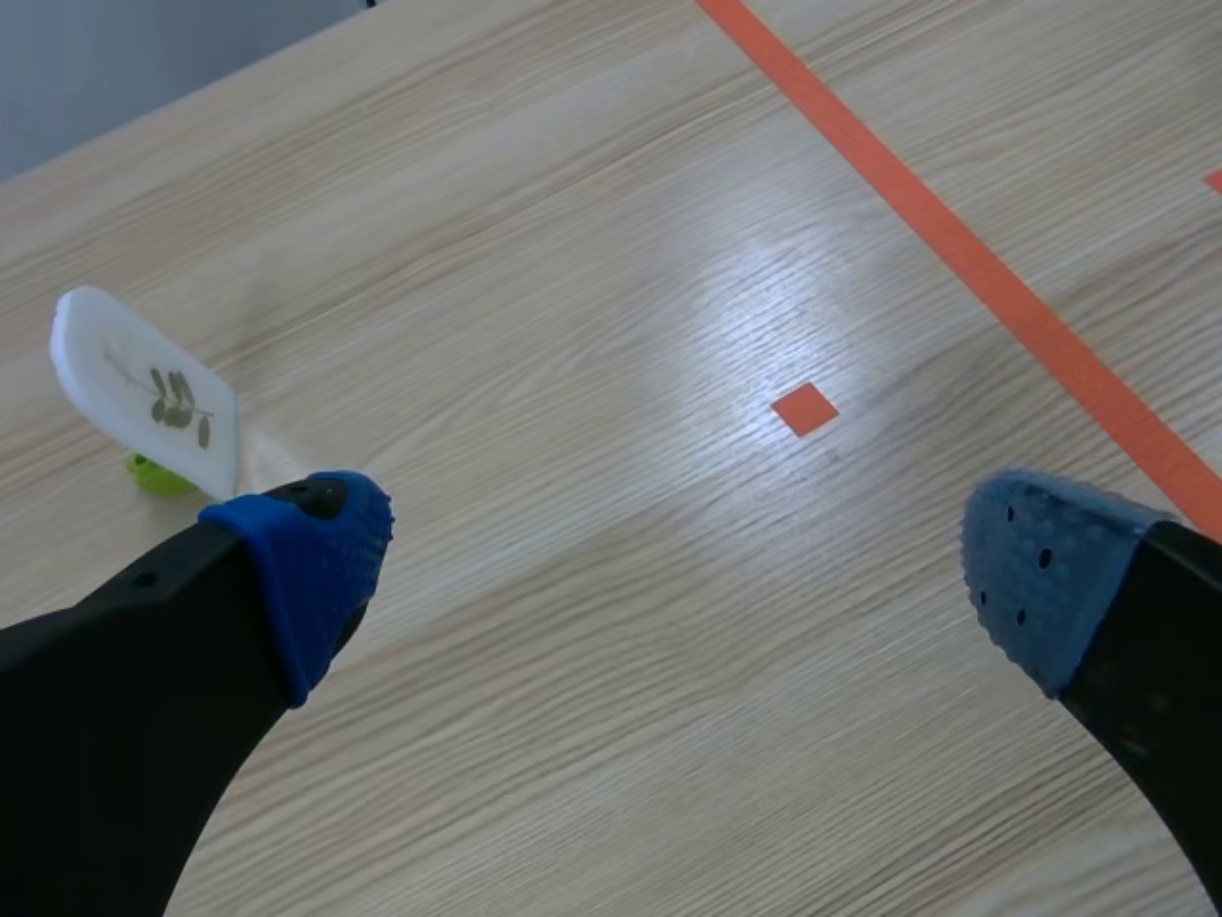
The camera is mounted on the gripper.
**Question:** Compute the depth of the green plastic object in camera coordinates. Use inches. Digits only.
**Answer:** 14

